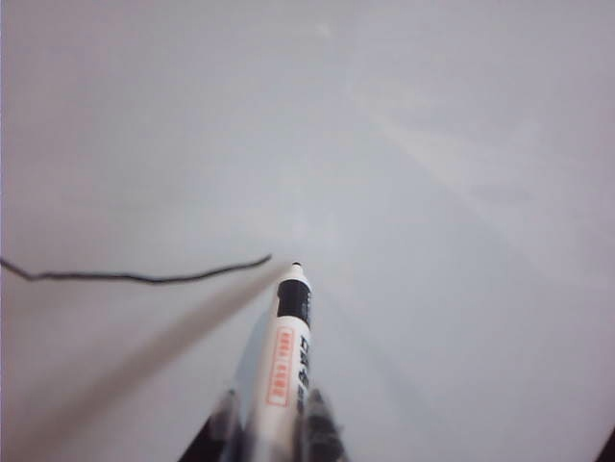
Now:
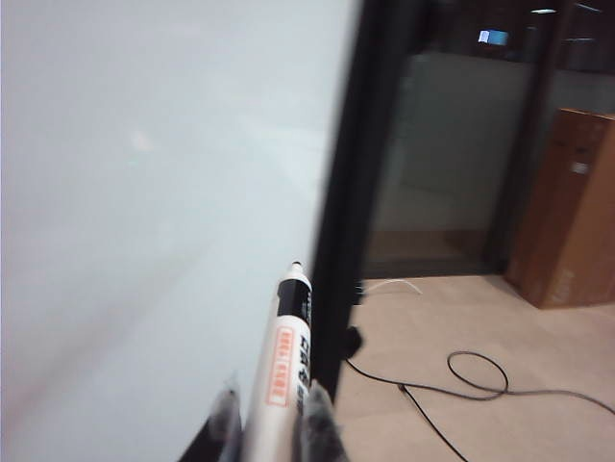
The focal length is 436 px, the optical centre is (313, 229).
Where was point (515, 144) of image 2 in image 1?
out of view
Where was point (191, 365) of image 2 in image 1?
[480, 406]
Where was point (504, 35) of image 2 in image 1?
out of view
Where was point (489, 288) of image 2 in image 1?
out of view
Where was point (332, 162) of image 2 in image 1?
out of view
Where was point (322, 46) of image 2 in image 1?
out of view
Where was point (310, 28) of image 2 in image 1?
out of view
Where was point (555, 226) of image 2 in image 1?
out of view
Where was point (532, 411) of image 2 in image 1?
out of view
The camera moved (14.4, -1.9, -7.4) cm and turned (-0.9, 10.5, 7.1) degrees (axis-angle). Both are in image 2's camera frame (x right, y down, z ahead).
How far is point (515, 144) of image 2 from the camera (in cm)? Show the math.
Same point in image 1: out of view, so can't triangulate
Depth ≈ 255.5 cm
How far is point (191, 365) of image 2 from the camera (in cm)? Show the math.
Same point in image 1: (480, 406)
Lens distortion: small
Corrected for the turn = (480, 406) rotated by (0.9, -10.5, -7.1) degrees = (412, 373)
Disparity in x = 412 - 191 = 221 px
Pixels from centre = 412 - 313 = 99 px
Depth = (focal length · move right - pixels from centre · move ahead) / disparity = (436 · 14.4 - 99 · (-7.4)) / 221 = (6278.4 - (-732.6)) / 221 = 7011 / 221 = 31.7 cm
